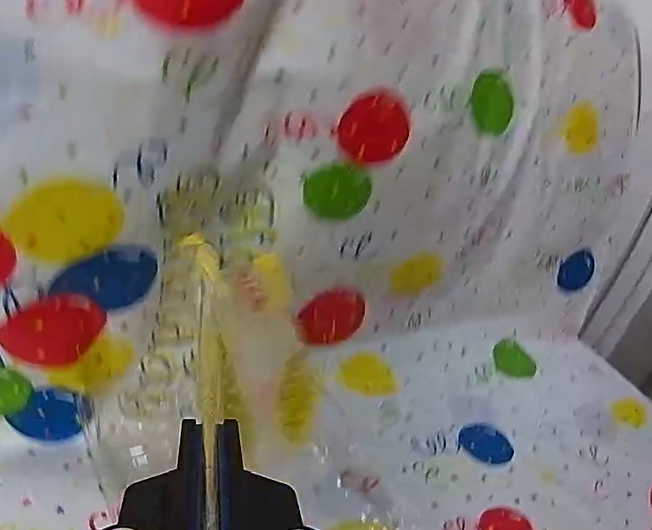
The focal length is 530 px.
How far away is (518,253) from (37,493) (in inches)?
14.52

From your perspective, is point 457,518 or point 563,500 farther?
point 563,500

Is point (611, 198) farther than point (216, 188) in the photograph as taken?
Yes

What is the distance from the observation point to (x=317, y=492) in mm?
244

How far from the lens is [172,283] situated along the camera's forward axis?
0.795ft

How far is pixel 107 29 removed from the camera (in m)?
0.163

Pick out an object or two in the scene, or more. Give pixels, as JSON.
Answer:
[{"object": "wrapper", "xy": [207, 306]}]

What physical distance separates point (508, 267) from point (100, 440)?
32.2 centimetres

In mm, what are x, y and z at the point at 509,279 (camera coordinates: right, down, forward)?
(152, 10, 415)

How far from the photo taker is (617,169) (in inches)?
16.63

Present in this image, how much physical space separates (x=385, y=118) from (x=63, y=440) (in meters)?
0.237

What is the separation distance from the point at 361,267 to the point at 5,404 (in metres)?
0.216

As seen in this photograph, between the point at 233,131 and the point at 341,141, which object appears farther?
the point at 341,141

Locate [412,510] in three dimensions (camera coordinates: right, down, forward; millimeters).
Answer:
(51, 127, 256)

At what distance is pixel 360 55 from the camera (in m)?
0.243

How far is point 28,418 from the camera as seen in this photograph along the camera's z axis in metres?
0.227

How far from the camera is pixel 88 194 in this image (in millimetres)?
185

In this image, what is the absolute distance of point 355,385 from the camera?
0.338 metres
